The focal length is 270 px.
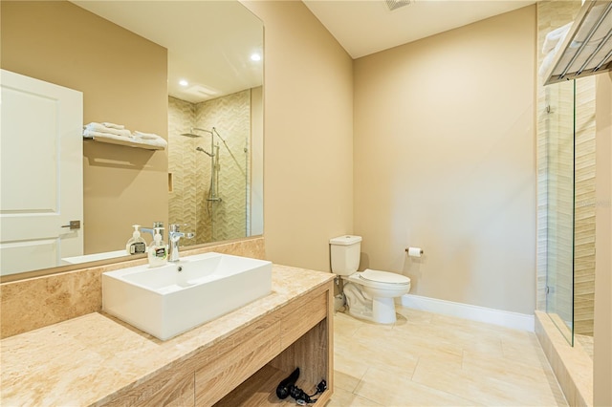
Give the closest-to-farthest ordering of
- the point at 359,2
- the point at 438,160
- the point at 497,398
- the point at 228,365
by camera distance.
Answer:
1. the point at 228,365
2. the point at 497,398
3. the point at 359,2
4. the point at 438,160

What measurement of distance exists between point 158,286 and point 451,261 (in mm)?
2498

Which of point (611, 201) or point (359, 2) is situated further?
point (359, 2)

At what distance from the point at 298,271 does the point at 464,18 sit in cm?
261

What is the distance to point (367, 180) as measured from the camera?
3021 mm

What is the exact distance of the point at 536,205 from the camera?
2.25 m

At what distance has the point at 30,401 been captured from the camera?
0.54m

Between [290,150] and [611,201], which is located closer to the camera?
[611,201]

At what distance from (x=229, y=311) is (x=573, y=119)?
2.46 m

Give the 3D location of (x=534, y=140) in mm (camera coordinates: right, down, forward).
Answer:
(1891, -519, 2275)

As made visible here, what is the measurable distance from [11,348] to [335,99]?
2.65 metres

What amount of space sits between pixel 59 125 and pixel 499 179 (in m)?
2.93

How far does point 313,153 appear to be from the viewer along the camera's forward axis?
234cm

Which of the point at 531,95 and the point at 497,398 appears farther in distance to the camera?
the point at 531,95

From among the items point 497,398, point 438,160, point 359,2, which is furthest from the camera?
point 438,160

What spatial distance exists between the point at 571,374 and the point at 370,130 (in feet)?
7.91

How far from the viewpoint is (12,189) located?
85cm

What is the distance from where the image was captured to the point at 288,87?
6.63 feet

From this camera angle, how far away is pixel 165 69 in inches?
51.5

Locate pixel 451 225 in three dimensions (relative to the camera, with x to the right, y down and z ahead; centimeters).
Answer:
(138, 21, 260)

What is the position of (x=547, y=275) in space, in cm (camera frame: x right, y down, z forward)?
(194, 58, 220)

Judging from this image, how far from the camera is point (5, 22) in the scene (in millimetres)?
833

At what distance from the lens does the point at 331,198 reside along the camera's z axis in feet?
8.66
